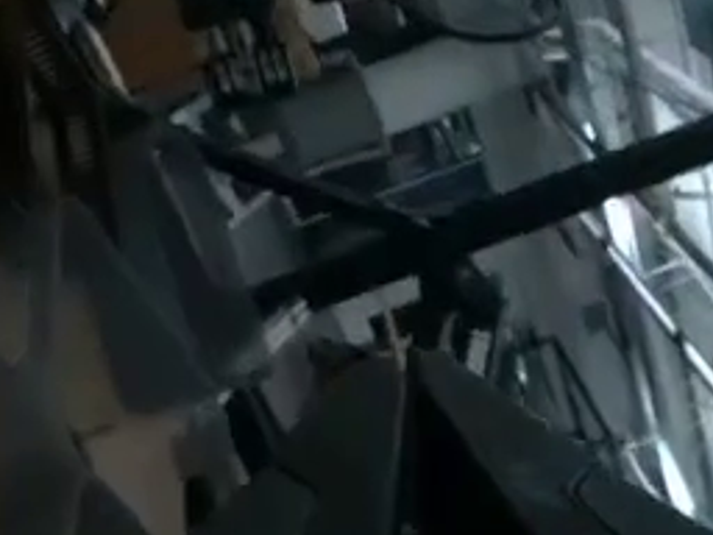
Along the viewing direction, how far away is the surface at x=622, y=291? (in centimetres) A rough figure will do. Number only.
392
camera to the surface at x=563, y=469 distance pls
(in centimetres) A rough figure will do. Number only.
7
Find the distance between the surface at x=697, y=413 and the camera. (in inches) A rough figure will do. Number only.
156
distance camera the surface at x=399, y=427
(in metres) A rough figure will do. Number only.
0.08
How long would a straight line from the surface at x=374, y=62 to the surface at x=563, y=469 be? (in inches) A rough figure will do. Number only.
158
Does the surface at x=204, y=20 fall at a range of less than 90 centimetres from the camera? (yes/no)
yes
